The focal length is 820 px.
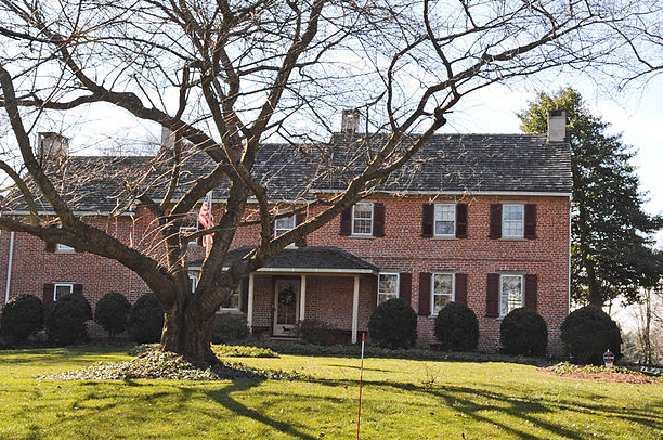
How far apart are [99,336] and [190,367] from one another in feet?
54.8

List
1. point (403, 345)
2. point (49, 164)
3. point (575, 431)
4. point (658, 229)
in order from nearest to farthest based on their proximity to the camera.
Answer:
point (575, 431), point (49, 164), point (403, 345), point (658, 229)

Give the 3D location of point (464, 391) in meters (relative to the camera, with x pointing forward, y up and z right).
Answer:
(13.30, -2.76, 2.13)

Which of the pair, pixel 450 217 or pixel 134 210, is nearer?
pixel 134 210

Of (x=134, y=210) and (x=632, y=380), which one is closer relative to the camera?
(x=134, y=210)

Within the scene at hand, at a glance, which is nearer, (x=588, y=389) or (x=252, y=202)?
(x=588, y=389)

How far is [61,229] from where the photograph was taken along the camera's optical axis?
41.5 feet

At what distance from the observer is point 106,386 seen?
11781 millimetres

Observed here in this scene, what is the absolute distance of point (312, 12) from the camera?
10191mm

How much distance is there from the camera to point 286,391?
11909 millimetres

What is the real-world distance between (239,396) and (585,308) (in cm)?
1577

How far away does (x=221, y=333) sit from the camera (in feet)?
84.9

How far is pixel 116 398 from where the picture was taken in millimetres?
10818

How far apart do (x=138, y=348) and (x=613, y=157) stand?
28.5 meters

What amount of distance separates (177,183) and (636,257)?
29149 mm

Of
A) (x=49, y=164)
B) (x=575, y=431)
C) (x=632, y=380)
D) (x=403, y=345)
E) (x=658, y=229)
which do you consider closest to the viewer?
(x=575, y=431)

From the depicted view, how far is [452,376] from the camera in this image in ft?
52.8

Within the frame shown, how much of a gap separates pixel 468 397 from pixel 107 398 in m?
5.39

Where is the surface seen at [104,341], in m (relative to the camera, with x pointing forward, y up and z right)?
(27.04, -4.06, -7.55)

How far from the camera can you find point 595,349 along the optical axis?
23.6 meters

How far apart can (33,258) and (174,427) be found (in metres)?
23.7

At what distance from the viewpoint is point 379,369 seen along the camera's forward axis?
1734 centimetres

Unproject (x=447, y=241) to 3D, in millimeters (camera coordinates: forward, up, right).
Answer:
(28716, -733, 4049)
